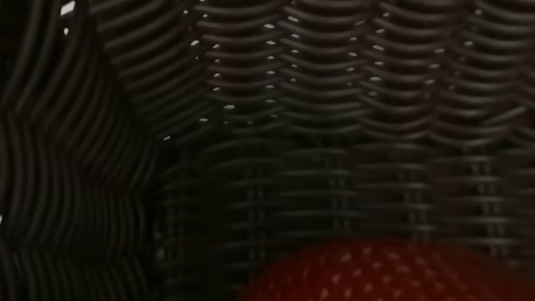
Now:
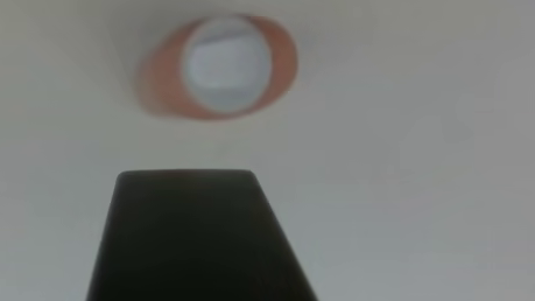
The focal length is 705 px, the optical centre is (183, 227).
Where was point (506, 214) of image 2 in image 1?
out of view
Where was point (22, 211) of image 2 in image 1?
out of view
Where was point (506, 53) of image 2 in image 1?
out of view
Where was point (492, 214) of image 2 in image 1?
out of view
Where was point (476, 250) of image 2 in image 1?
out of view
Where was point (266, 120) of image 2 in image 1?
out of view
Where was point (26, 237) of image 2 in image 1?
out of view
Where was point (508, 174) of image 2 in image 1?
out of view
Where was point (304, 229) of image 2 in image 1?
out of view
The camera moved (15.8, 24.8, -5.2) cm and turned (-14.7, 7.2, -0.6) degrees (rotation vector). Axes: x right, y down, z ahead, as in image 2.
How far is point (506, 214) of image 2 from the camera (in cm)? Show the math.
Same point in image 1: out of view, so can't triangulate
Depth by eye ≈ 33.9 cm
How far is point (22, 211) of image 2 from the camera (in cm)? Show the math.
Same point in image 1: out of view, so can't triangulate
Depth by eye ≈ 30.8 cm
